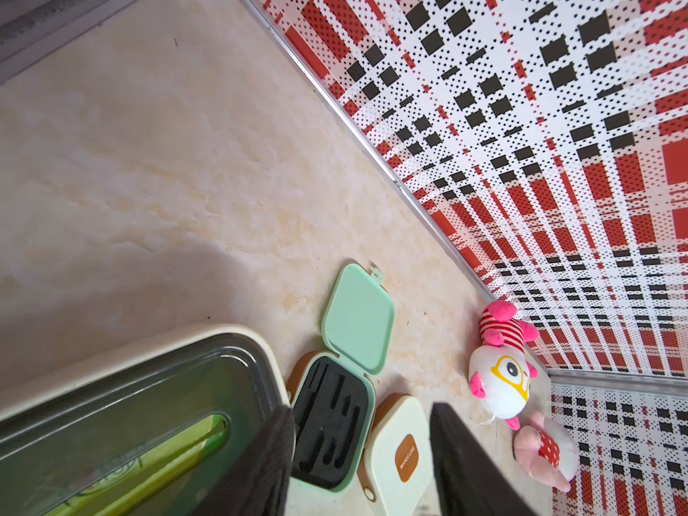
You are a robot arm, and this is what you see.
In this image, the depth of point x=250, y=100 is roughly 310 millimetres.
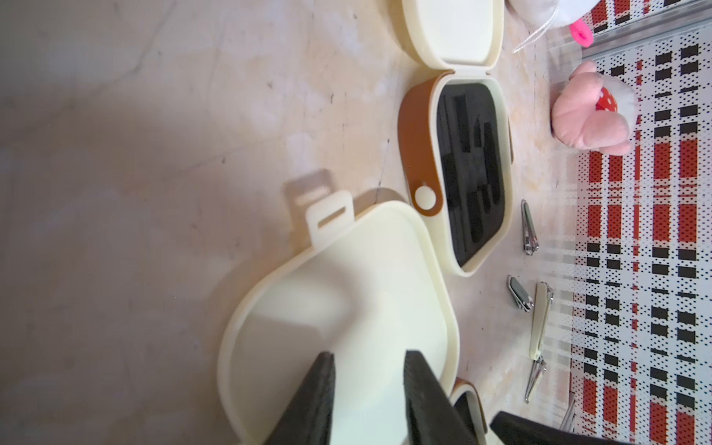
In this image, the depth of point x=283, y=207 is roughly 92 millimetres.
